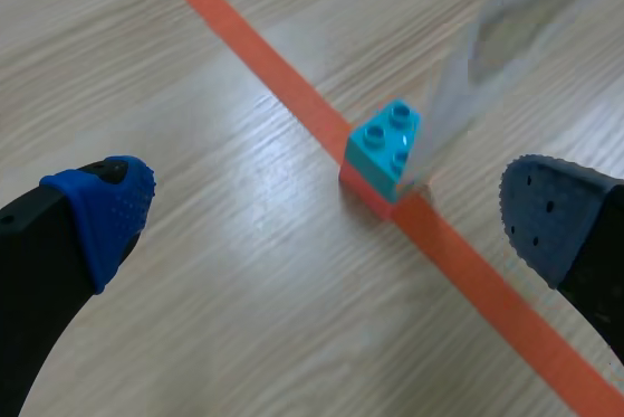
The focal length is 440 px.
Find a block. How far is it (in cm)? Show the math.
Location: (383, 149)
Endpoints: (368, 183), (393, 102)
Apparent size = √((393 - 368)² + (183 - 102)²) = 85 px
Real size ≈ 3.7 cm
Distance from the camera = focal length · real size / apparent size = 440 · 3.7 / 85 = 19.2 cm
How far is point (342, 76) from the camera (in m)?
0.251
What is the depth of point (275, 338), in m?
0.184
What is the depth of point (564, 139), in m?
0.232
